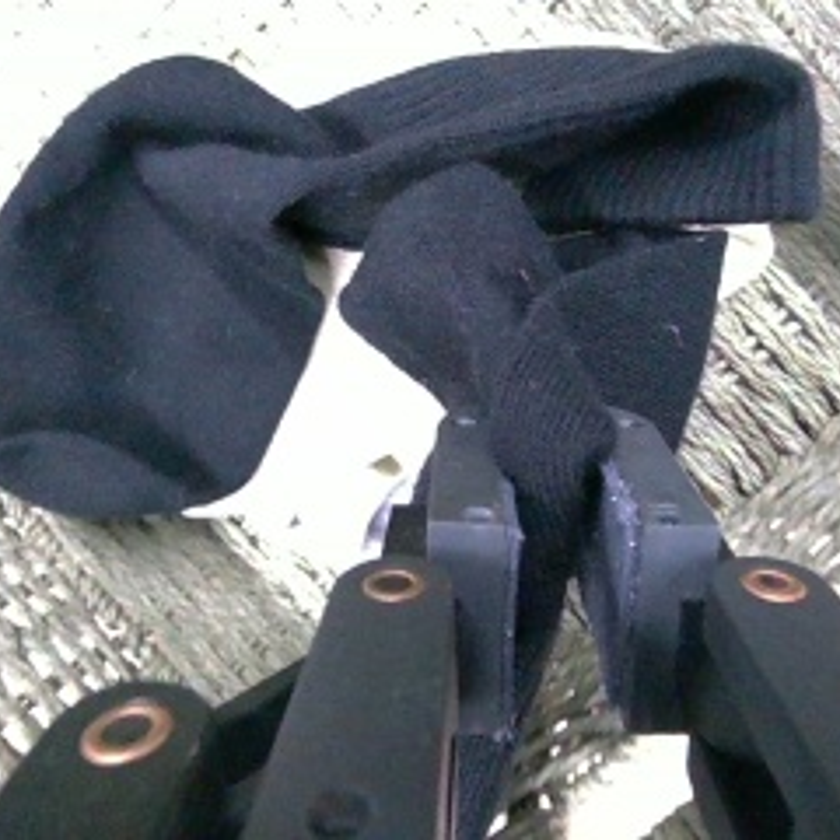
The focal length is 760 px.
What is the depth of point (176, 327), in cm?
18.8
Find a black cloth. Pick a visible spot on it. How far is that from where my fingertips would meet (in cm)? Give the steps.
Where the fingertips would meet: at (531, 464), depth ≈ 11.2 cm
Black cloth: at (78, 348), depth ≈ 18.2 cm
Ahead = object depth - fingertip depth = 18.2 - 11.2 = 7.0 cm
Right of the fingertips ≈ -10.3 cm
Down from the fingertips ≈ -2.4 cm
Total distance = √(ahead² + right² + down²) = √(7.0² + (-10.3)² + (-2.4)²) = 12.7 cm
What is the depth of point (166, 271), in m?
0.182
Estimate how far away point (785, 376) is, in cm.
20.6
